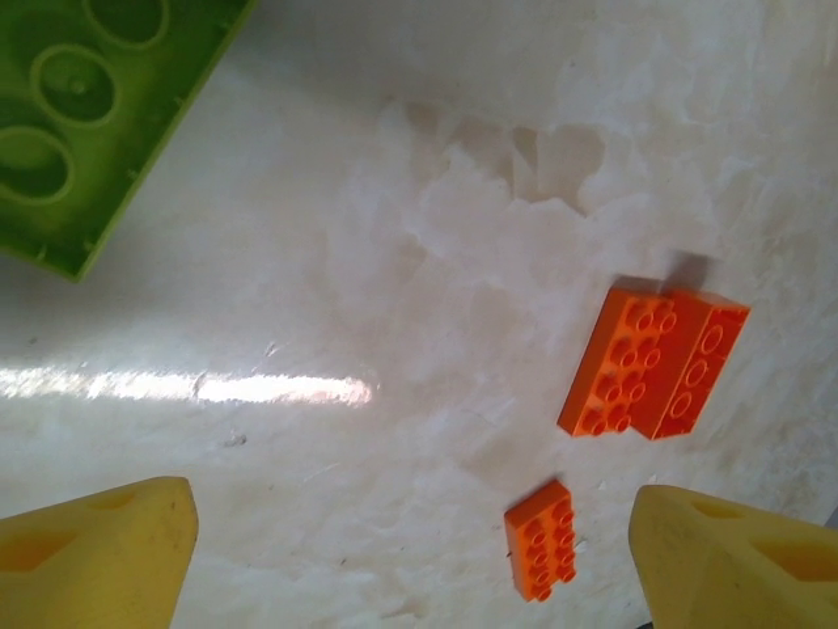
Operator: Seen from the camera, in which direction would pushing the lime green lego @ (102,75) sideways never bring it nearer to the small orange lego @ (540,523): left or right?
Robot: Left.
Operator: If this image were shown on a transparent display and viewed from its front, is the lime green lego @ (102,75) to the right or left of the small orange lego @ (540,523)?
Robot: Left.
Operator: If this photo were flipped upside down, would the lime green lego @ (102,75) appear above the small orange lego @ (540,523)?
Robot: No.
